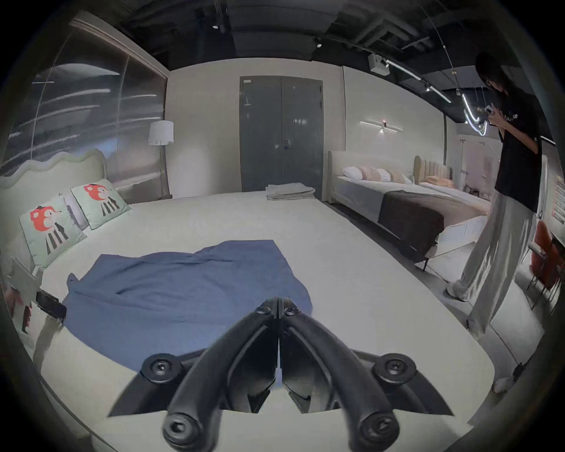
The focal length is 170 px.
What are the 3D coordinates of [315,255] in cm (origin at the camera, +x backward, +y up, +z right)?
(-43.3, -7.6, 8.7)

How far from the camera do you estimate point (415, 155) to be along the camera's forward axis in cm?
291.9

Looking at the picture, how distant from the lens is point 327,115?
249.2cm

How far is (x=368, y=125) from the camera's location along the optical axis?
2596 mm

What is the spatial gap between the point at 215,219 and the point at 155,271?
39.1cm

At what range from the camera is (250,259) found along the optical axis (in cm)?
39.6

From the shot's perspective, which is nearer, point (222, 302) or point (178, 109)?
point (222, 302)

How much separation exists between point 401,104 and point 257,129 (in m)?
3.31

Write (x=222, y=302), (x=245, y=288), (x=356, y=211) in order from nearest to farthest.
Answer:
(x=222, y=302) → (x=245, y=288) → (x=356, y=211)

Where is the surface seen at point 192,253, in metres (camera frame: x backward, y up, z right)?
(-0.408, -0.071, -0.245)

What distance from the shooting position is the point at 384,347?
17.8 centimetres

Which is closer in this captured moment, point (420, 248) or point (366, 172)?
point (420, 248)

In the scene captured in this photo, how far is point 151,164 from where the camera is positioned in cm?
192.0

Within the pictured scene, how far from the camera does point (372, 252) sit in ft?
1.43

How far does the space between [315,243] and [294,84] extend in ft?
9.98

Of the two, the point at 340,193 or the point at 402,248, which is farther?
the point at 340,193

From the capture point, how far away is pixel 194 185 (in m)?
2.61

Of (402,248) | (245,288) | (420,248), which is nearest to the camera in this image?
(245,288)

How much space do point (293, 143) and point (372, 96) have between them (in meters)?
2.03

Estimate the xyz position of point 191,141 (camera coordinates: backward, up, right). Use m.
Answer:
(-2.322, 1.455, -1.550)

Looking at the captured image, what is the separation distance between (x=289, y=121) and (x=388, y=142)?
7.021ft

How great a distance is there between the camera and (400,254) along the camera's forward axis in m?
1.36

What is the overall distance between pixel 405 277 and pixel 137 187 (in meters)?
2.68
